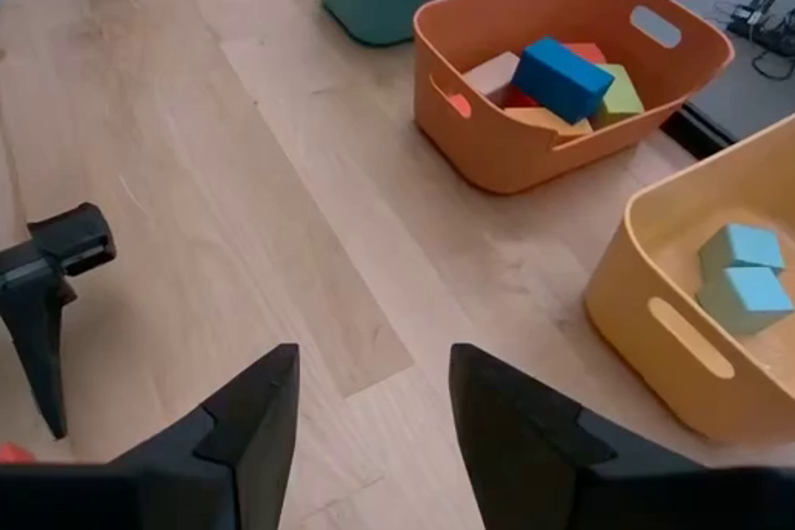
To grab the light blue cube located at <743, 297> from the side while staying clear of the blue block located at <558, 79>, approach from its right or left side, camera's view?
right

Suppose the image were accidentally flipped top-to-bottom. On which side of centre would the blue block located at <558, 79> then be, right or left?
right

